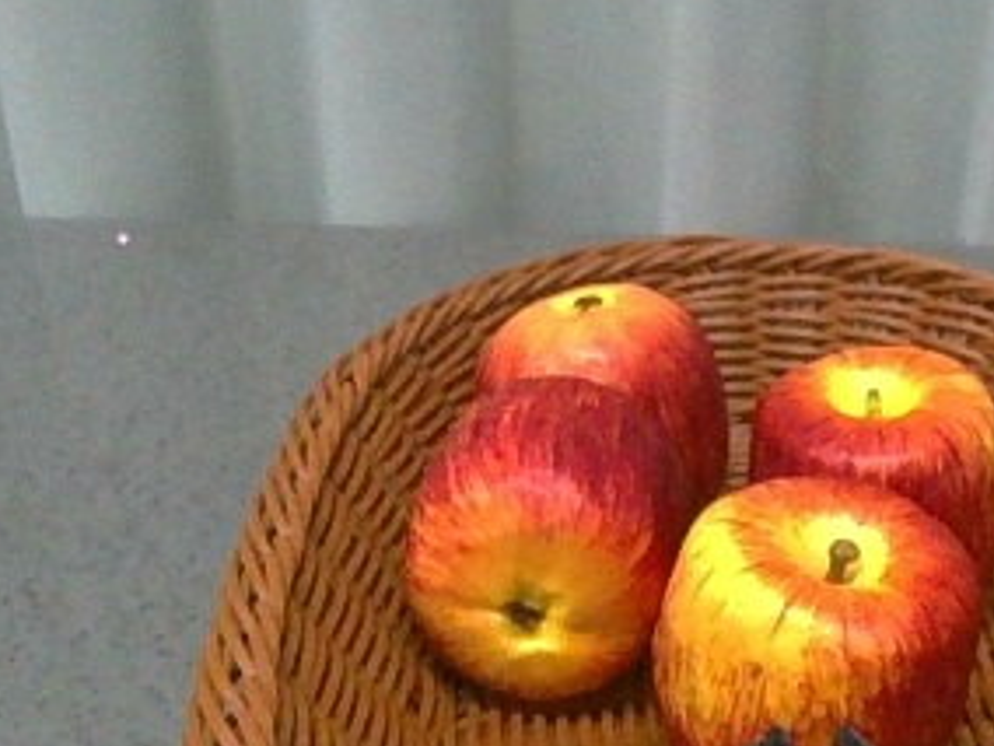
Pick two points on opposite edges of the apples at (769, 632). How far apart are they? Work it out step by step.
True size: about 6.4 cm
Edges: (660, 616), (971, 662)
Apparent size = sqrt((971 - 660)^2 + (662 - 616)^2) = 314 px
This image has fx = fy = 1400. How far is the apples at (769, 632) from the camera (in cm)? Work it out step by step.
Distance = focal length * true size / apparent size = 1400 * 6.4 / 314 = 28.5 cm
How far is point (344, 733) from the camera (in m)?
0.28
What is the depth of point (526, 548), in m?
0.31
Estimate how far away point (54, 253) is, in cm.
63.3
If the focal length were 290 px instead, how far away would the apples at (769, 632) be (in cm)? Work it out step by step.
Distance = focal length * true size / apparent size = 290 * 6.4 / 314 = 5.9 cm
